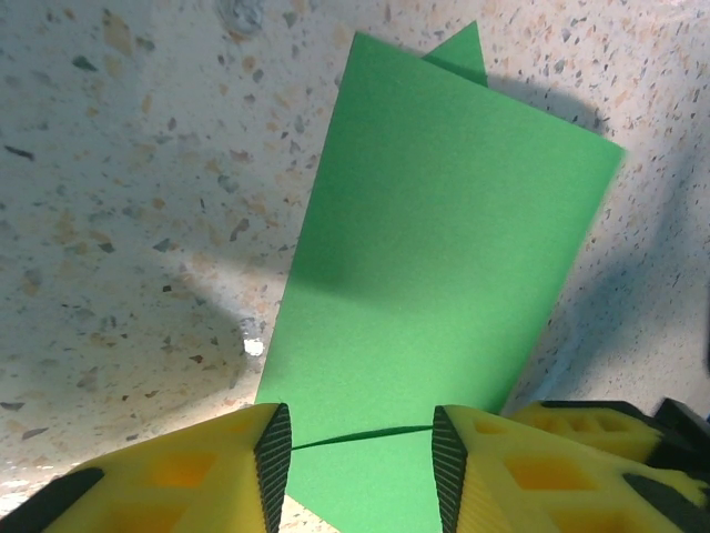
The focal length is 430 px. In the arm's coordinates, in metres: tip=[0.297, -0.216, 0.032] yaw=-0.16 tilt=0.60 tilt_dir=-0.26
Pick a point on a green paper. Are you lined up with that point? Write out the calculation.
Green paper: at (373, 485)
Where the gripper would land if lowered vertically: (313, 367)
Offset right in the image: about 0.017 m
Offset up in the image: about -0.061 m
Image right, in the arm's axes = (cos(yaw), sin(yaw)) = (cos(-0.16), sin(-0.16)) = (0.987, -0.159)
Image up, in the arm's axes = (-sin(yaw), cos(yaw)) = (0.159, 0.987)
Move = offset right * image right + offset up * image up = 0.017 * (0.987, -0.159) + (-0.061) * (0.159, 0.987) = (0.007, -0.063) m
Target = tip + move = (0.297, -0.216) + (0.007, -0.063) = (0.304, -0.279) m
Length of the move = sqrt(0.007^2 + (-0.063)^2) = 0.063 m
Lined up (within 0.02 m)? 0.063 >= 0.02, so no
